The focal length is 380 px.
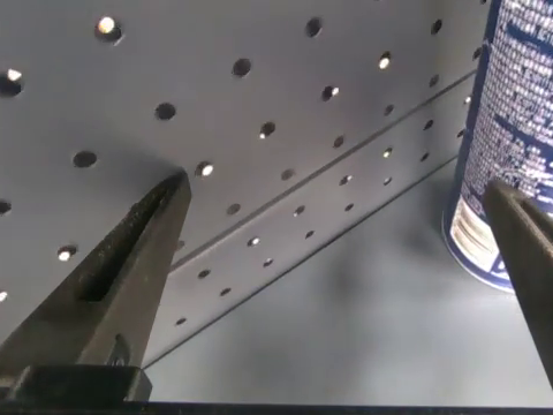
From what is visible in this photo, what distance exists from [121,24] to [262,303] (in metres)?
0.135

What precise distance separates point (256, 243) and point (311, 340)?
2.12 inches

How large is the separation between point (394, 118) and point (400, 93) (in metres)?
0.012

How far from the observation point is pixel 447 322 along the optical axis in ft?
0.563

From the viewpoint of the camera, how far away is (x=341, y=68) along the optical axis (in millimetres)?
128

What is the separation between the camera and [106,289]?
0.087 meters

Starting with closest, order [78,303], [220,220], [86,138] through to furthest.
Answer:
[78,303], [86,138], [220,220]

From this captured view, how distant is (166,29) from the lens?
93 millimetres

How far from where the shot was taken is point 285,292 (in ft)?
0.618

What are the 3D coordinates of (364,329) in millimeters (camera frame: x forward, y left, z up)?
(176, -42, -58)

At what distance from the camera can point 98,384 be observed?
0.063 metres

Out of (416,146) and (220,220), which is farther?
(416,146)

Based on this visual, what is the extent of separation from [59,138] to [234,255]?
8.5 centimetres

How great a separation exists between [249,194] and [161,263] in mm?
49

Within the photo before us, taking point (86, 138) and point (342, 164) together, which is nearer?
point (86, 138)

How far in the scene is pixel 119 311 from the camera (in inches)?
3.23

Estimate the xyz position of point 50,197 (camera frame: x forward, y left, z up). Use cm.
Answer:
(10.8, 6.1, 0.3)

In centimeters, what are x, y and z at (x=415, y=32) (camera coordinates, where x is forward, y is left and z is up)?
(13.3, -5.0, 6.3)

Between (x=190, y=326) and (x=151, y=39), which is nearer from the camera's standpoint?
(x=151, y=39)

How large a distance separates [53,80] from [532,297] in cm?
12.7

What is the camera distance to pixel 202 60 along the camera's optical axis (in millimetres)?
103

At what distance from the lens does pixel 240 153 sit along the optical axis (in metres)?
0.130

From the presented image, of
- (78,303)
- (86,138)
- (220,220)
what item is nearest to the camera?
(78,303)
